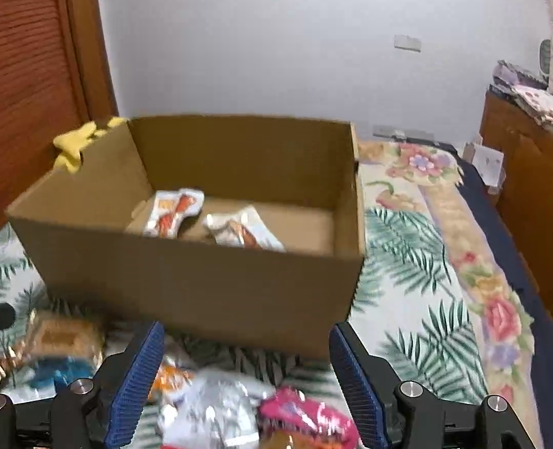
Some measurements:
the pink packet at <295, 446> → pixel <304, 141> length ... 0.317 meters
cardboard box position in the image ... <203, 288>
